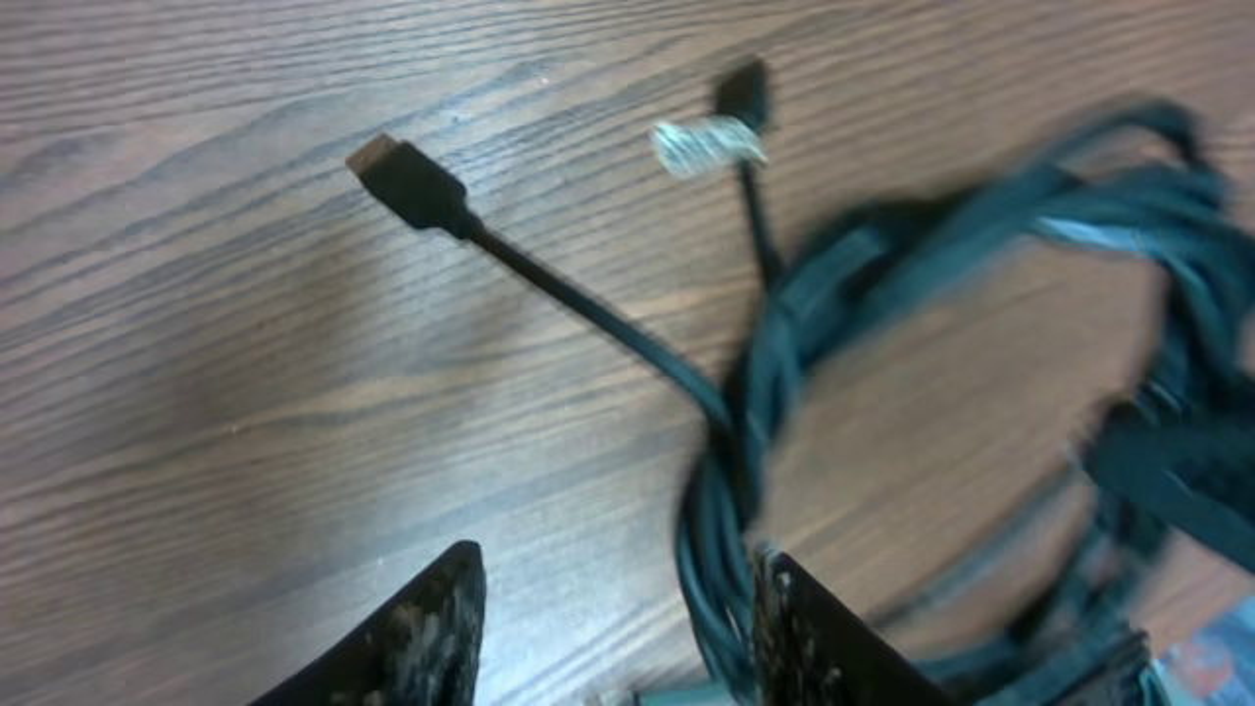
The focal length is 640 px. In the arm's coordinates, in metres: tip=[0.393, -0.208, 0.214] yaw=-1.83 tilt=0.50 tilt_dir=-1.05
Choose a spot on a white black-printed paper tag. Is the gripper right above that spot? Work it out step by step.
White black-printed paper tag: at (702, 146)
Where the gripper would land: (456, 374)
Error right in the image ≈ 0.124 m
Error up in the image ≈ 0.114 m
Image right, in the arm's axes = (cos(yaw), sin(yaw)) = (cos(-1.83), sin(-1.83)) = (-0.256, -0.967)
Image up, in the arm's axes = (-sin(yaw), cos(yaw)) = (0.967, -0.256)
Move = error right × image right + error up × image up = 0.124 × (-0.256, -0.967) + 0.114 × (0.967, -0.256) = (0.078, -0.149) m
Goal = tip + move = (0.393, -0.208) + (0.078, -0.149) = (0.471, -0.357) m
Distance to move = √(0.078² + (-0.149)²) = 0.168 m
Lined up (within 0.02 m)? 0.168 ≥ 0.02, so no
